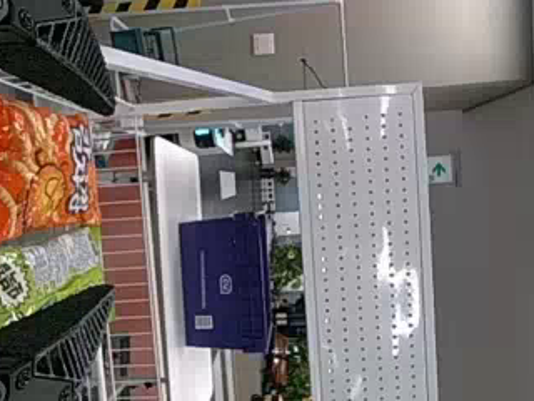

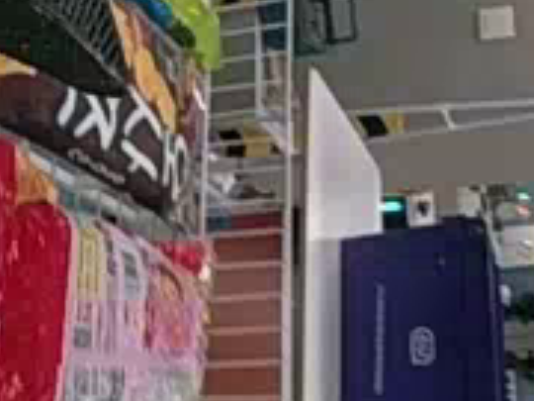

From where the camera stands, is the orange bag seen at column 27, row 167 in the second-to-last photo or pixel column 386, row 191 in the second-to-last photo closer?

The orange bag seen at column 27, row 167 in the second-to-last photo.

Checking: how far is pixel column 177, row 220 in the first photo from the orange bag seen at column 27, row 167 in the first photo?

3.8 feet.

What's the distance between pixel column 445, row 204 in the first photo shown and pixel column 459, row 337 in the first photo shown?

3.8 feet.

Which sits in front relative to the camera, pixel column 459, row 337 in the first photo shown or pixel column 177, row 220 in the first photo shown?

Pixel column 177, row 220 in the first photo shown.

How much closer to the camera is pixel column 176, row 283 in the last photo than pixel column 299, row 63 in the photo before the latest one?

5.7 feet.

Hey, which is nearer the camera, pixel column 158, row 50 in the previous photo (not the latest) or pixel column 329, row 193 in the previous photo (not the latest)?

Pixel column 329, row 193 in the previous photo (not the latest).

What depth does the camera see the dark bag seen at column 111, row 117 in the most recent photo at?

1.4 feet.

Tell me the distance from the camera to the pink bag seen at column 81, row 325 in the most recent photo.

1.1 feet.

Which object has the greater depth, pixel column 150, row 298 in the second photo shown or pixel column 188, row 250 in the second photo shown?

Pixel column 188, row 250 in the second photo shown.

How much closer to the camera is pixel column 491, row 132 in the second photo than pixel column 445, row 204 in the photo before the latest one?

2.4 feet.

